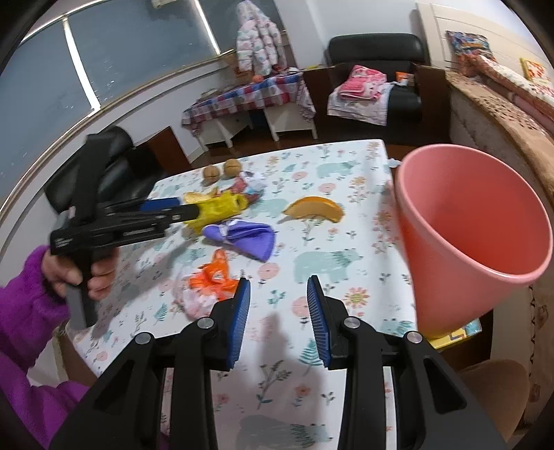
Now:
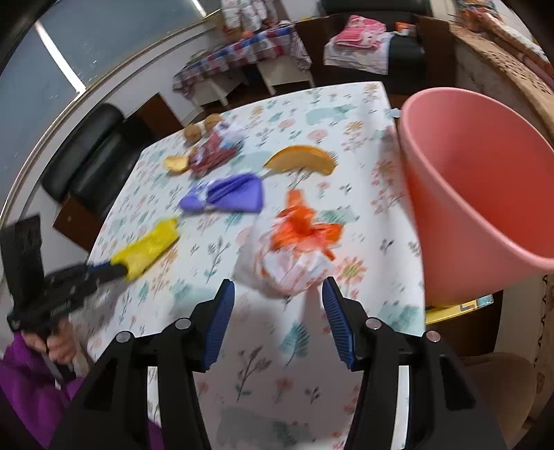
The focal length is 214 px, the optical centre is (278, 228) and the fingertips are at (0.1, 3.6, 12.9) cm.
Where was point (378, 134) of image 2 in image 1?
[378, 188]
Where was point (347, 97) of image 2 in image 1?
[352, 154]
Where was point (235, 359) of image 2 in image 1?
[257, 371]
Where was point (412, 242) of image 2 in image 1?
[405, 274]
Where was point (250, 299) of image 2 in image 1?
[271, 320]
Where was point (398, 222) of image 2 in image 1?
[393, 259]
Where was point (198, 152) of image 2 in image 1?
[223, 193]
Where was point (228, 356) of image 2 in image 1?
[250, 369]
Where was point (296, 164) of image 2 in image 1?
[310, 212]
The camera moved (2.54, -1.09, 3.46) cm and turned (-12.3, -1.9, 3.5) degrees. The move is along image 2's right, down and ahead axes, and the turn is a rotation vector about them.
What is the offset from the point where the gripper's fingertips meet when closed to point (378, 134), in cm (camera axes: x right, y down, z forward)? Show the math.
Match in image 1: (378, 188)
Lens distortion: too large to triangulate
Depth by eye: about 18.7 cm
Right of the camera: about 10.3 cm
Down from the camera: about -9.6 cm
Offset = (right, down, depth) - fingertips = (10.3, -9.6, 18.7) - (0.1, 3.6, 12.9) = (10.2, -13.2, 5.8) cm
Would closing now pinch that exact spot? no
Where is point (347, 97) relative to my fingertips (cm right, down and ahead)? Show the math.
Match in image 1: (352, 154)
Lens distortion: too large to triangulate
Depth by eye: about 24.3 cm
Right of the camera: about 9.5 cm
Down from the camera: about -18.0 cm
Offset = (right, down, depth) - fingertips = (9.5, -18.0, 24.3) - (0.1, 3.6, 12.9) = (9.4, -21.6, 11.4) cm
Would closing now pinch that exact spot? no
